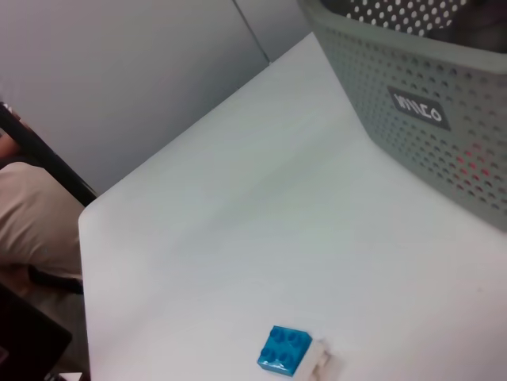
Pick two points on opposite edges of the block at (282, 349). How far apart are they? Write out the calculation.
True size ~ 3.1 cm
Edge pixels: (266, 341), (302, 359)
Size in pixels = sqrt((302 - 266)**2 + (359 - 341)**2) = 40 px
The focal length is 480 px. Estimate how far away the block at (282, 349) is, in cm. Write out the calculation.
Distance from the camera = focal length * true size / size in pixels = 480 * 3.1 / 40 = 37.2 cm
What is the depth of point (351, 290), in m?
0.365
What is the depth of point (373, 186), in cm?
43.0
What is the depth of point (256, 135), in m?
0.607
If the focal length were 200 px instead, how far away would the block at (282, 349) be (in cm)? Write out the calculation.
Distance from the camera = focal length * true size / size in pixels = 200 * 3.1 / 40 = 15.5 cm
